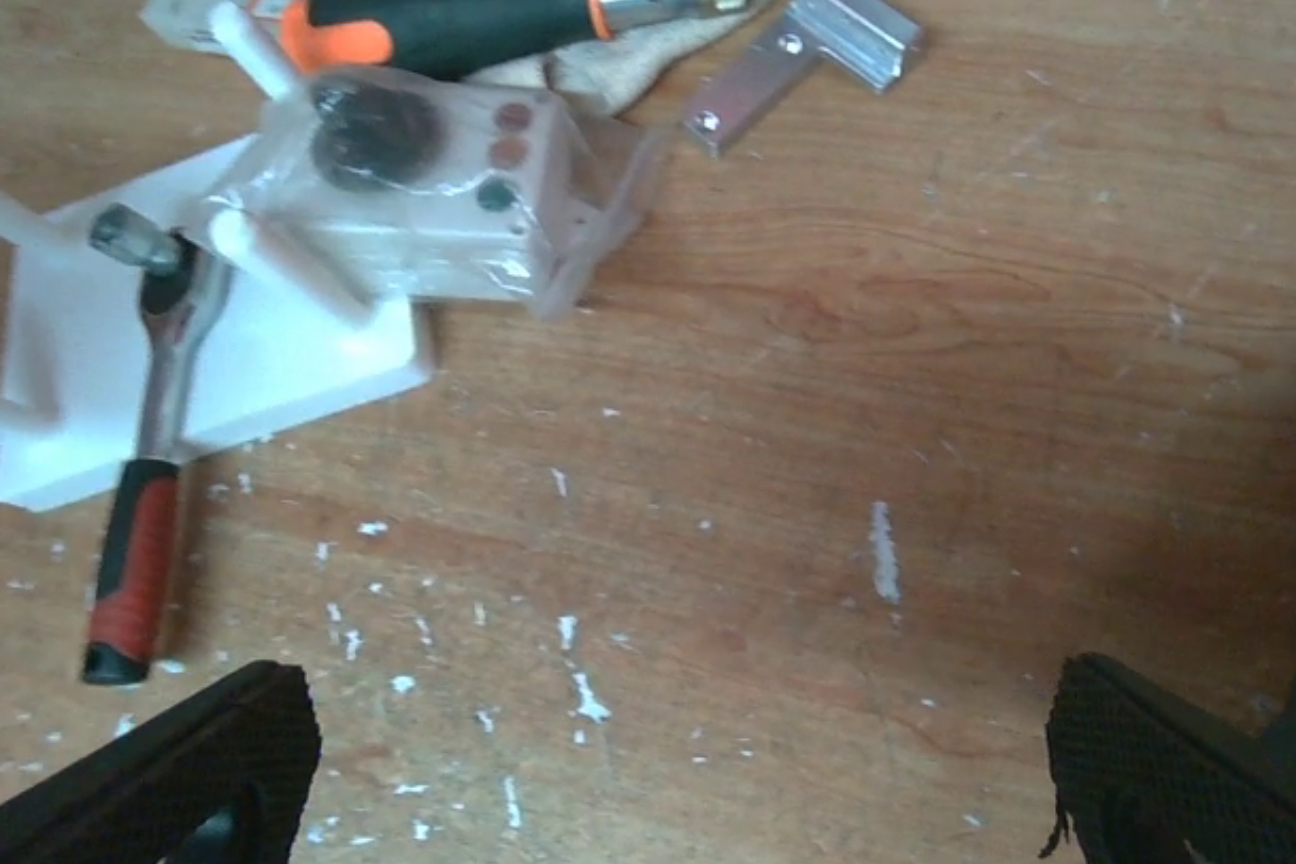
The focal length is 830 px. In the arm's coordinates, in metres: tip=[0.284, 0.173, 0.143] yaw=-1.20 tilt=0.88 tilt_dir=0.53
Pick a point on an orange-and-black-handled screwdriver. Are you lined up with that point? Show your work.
Orange-and-black-handled screwdriver: pixel (452, 22)
Spot straight below the gripper: (786, 732)
Offset right in the picture ≈ -0.099 m
Offset up in the picture ≈ 0.226 m
Picture right, in the arm's axes = (cos(yaw), sin(yaw)) = (cos(-1.20), sin(-1.20)) = (0.362, -0.932)
Picture up, in the arm's axes = (-sin(yaw), cos(yaw)) = (0.932, 0.362)
Move = offset right * picture right + offset up * picture up = -0.099 * (0.362, -0.932) + 0.226 * (0.932, 0.362) = (0.175, 0.174) m
Target = tip + move = (0.284, 0.173) + (0.175, 0.174) = (0.459, 0.347) m
Length of the move = sqrt(0.175^2 + 0.174^2) = 0.247 m
Lined up (within 0.02 m)? 0.247 >= 0.02, so no
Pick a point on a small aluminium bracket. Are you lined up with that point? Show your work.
Small aluminium bracket: pixel (835, 22)
Spot straight below the gripper: (786, 732)
Offset right in the picture ≈ 0.029 m
Offset up in the picture ≈ 0.218 m
Picture right, in the arm's axes = (cos(yaw), sin(yaw)) = (cos(-1.20), sin(-1.20)) = (0.362, -0.932)
Picture up, in the arm's axes = (-sin(yaw), cos(yaw)) = (0.932, 0.362)
Move = offset right * picture right + offset up * picture up = 0.029 * (0.362, -0.932) + 0.218 * (0.932, 0.362) = (0.214, 0.052) m
Target = tip + move = (0.284, 0.173) + (0.214, 0.052) = (0.498, 0.225) m
Length of the move = sqrt(0.214^2 + 0.052^2) = 0.220 m
Lined up (within 0.02 m)? 0.220 >= 0.02, so no
